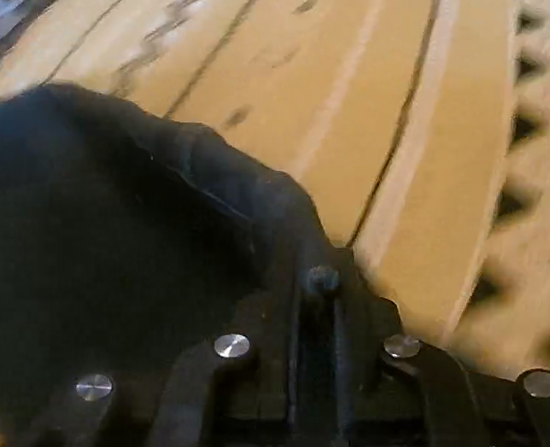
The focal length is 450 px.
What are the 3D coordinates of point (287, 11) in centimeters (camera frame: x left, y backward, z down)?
(-1.2, -48.1, -24.4)

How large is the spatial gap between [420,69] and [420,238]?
16.6cm

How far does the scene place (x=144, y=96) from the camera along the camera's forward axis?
479mm

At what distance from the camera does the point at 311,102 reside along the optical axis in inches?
15.02

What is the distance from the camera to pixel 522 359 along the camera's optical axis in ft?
0.696

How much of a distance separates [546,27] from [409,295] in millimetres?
281

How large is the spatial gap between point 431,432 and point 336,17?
1.499ft

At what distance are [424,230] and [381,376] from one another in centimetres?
21.6

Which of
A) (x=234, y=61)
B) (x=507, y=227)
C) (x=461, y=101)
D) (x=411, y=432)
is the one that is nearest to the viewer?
(x=411, y=432)

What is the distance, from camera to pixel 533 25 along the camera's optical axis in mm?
333

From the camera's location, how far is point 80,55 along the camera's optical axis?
2.007 ft

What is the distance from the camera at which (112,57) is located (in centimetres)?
56.7

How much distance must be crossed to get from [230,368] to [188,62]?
0.466 meters

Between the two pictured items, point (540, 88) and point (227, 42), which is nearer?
point (540, 88)

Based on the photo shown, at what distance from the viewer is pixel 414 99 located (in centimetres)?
34.2

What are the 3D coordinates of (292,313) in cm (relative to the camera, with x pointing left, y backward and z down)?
(-0.4, -9.5, 1.9)

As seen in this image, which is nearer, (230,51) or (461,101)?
(461,101)

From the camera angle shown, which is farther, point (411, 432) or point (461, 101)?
point (461, 101)

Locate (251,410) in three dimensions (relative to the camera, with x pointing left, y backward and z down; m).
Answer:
(0.005, -0.073, 0.032)

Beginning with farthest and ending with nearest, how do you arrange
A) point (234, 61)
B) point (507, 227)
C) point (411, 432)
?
point (234, 61) → point (507, 227) → point (411, 432)

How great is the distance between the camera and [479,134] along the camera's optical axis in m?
0.300

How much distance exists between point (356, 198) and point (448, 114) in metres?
0.101

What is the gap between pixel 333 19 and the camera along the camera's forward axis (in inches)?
17.38
